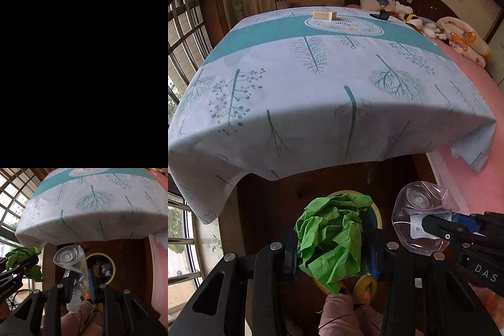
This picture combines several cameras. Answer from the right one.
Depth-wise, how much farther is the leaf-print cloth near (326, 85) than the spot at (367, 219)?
approx. 0.074 metres
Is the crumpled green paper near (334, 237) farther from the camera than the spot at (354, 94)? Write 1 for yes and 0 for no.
0
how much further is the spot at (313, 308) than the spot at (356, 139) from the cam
approx. 0.343 metres
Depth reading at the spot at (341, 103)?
approx. 0.161 metres
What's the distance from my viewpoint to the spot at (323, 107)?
approx. 0.158 metres
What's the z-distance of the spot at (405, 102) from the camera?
approx. 0.176 metres
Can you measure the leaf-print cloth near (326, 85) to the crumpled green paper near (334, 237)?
approx. 0.163 metres
